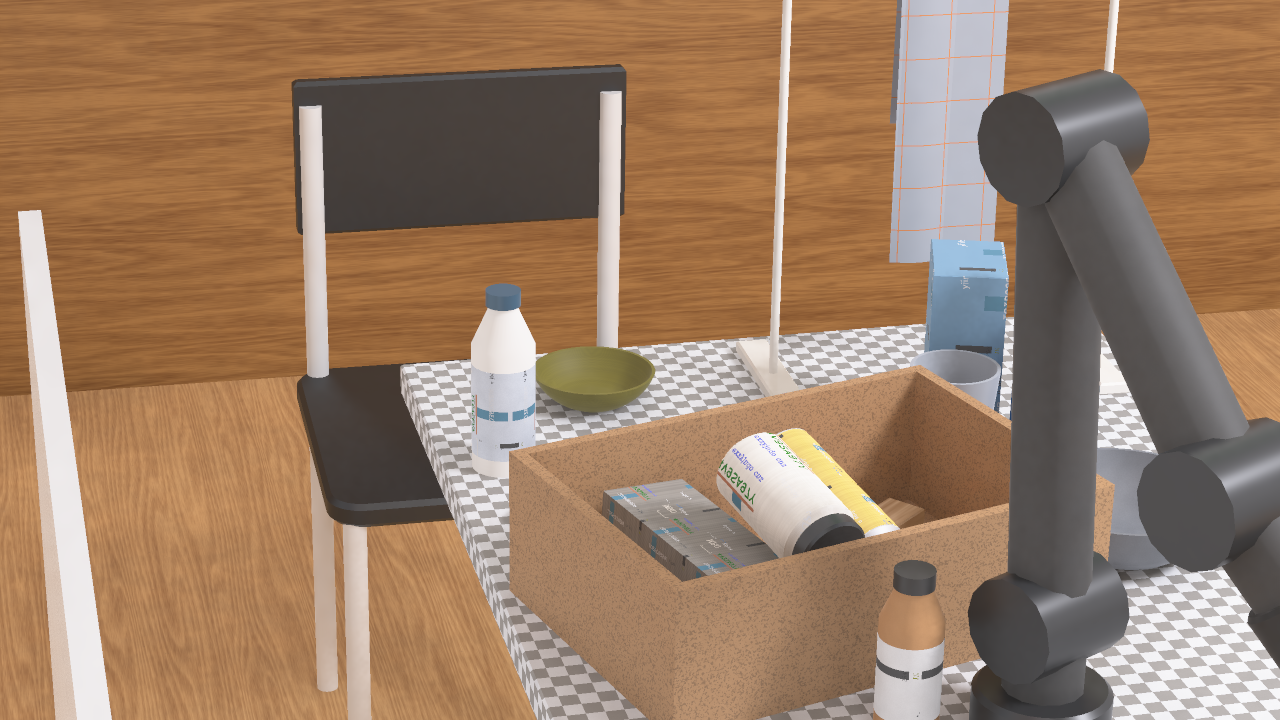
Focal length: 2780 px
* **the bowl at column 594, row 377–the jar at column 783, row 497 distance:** 56cm
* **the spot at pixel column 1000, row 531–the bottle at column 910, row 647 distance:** 15cm
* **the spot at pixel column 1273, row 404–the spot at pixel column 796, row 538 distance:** 285cm
